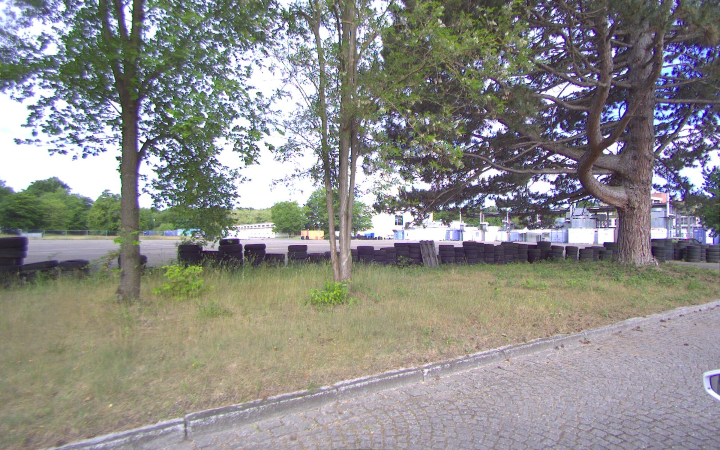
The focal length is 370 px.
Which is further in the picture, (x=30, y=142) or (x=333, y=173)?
(x=333, y=173)

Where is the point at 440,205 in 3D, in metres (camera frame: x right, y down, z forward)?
(3.10, -0.85, 14.79)

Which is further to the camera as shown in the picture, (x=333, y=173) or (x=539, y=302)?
(x=333, y=173)

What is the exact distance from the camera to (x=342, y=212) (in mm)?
6996

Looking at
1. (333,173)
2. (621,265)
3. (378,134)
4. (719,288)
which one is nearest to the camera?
(378,134)

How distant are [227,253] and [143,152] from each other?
3.75 m

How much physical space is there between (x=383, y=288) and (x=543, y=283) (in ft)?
12.0

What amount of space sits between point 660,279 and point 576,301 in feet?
17.0

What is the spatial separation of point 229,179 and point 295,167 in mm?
2808

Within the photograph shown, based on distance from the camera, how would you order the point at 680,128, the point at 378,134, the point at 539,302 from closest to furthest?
the point at 378,134 → the point at 539,302 → the point at 680,128

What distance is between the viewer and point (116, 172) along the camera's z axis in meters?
5.92

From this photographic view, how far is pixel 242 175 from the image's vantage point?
9.67m

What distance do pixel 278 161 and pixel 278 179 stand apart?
2.14 ft

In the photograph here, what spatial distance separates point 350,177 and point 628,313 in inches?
223

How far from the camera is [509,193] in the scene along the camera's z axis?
58.6 ft

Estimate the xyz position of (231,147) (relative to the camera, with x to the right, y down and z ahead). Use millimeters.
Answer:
(-1896, -1114, 5312)

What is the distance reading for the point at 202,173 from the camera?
8.63 metres

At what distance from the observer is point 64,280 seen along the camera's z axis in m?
8.11

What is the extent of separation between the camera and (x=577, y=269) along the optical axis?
10802 millimetres

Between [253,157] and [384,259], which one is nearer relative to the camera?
[253,157]

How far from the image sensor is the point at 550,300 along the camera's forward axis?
21.8ft

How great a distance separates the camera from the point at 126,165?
599 cm

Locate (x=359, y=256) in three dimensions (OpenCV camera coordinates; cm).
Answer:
(-9, 83, 1113)
